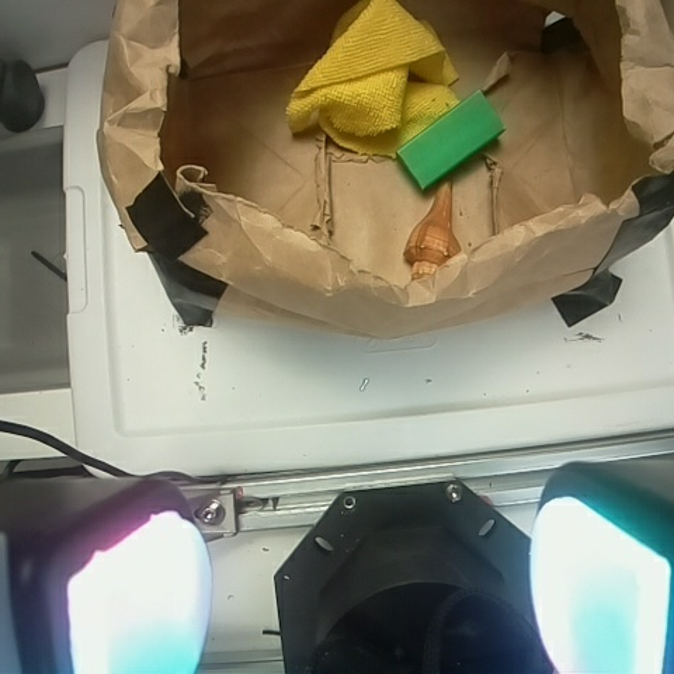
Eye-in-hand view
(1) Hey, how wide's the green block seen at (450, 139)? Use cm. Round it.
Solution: 3 cm
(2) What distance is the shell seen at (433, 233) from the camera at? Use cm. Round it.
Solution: 26 cm
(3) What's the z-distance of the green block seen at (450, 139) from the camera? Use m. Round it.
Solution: 0.27 m
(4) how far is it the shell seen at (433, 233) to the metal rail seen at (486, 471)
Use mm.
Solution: 144 mm
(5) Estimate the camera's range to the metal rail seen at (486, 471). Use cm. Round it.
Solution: 28 cm
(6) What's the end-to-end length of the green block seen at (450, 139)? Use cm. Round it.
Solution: 6 cm
